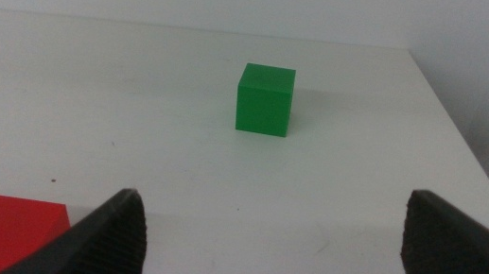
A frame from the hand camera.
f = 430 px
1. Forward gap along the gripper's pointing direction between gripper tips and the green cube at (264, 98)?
approx. 27.2 centimetres
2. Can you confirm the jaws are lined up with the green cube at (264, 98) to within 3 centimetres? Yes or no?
no
